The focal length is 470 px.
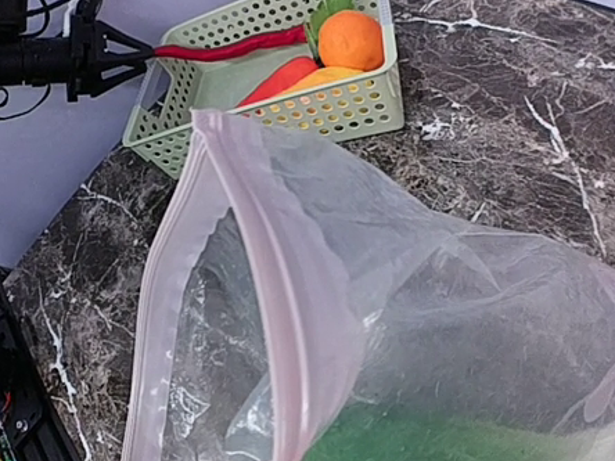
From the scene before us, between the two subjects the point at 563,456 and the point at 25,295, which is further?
the point at 25,295

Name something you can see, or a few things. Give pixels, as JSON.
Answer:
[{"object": "zipper", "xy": [295, 283]}]

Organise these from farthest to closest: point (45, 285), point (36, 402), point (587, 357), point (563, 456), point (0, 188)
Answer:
1. point (0, 188)
2. point (45, 285)
3. point (36, 402)
4. point (587, 357)
5. point (563, 456)

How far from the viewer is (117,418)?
0.40 meters

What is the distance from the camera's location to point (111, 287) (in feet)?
1.60

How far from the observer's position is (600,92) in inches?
14.72

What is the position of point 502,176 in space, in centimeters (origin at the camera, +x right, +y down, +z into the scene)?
(16.4, -4.5, 37.6)

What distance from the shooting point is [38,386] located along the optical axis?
45.2 centimetres

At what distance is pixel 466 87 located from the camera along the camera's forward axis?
1.432ft

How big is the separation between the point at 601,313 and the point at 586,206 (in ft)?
0.29

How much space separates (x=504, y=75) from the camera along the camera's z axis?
0.43 meters

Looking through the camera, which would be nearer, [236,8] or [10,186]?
[236,8]

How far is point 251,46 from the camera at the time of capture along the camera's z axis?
1.830ft

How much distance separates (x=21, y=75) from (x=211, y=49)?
0.790ft

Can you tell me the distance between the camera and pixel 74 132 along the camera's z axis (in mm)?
622

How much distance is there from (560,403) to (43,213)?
0.69 m

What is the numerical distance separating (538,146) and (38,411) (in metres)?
0.56

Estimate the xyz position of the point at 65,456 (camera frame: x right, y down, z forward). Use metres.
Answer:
(-0.236, 0.227, 0.392)
